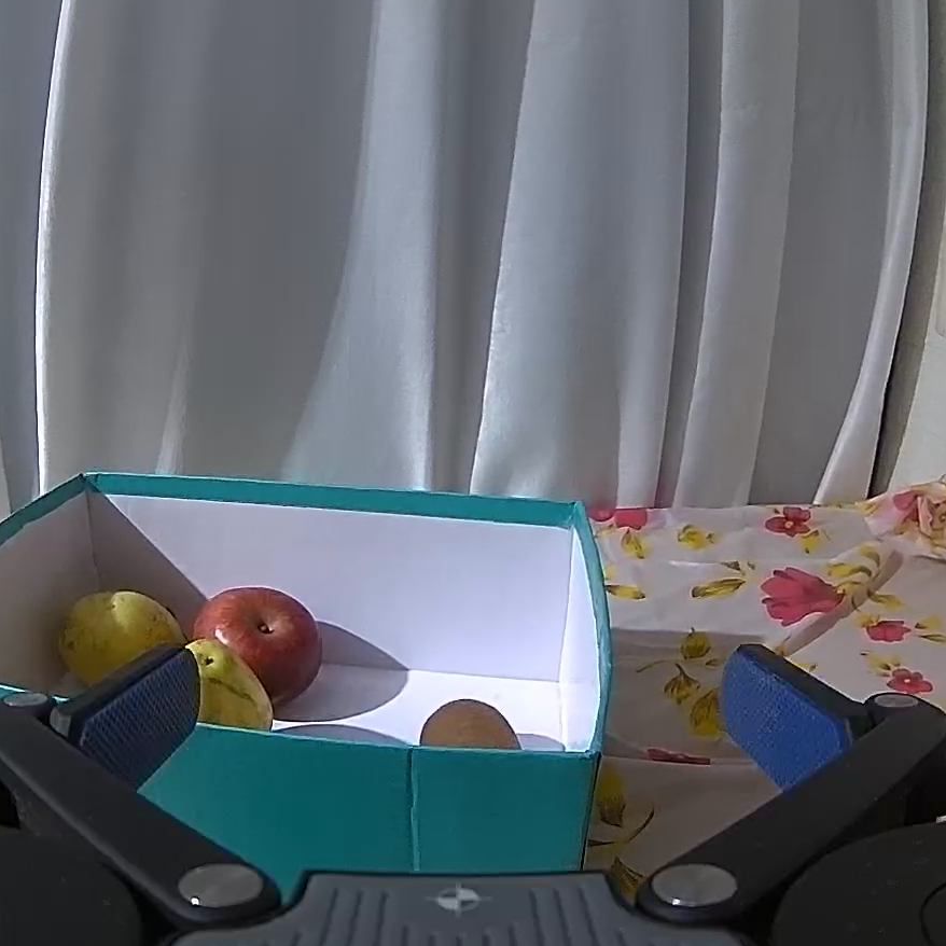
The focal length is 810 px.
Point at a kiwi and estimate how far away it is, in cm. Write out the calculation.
Location: (468, 727)
Edges: (424, 722), (510, 725)
Span in pixels = √((510 − 424)² + (725 − 722)²) = 86 px
Physical span ≈ 3.9 cm
Distance from the camera = focal length × physical span / span in pixels = 810 × 3.9 / 86 = 36.7 cm
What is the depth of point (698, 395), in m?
0.628
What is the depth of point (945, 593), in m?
0.521
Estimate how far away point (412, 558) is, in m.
0.424
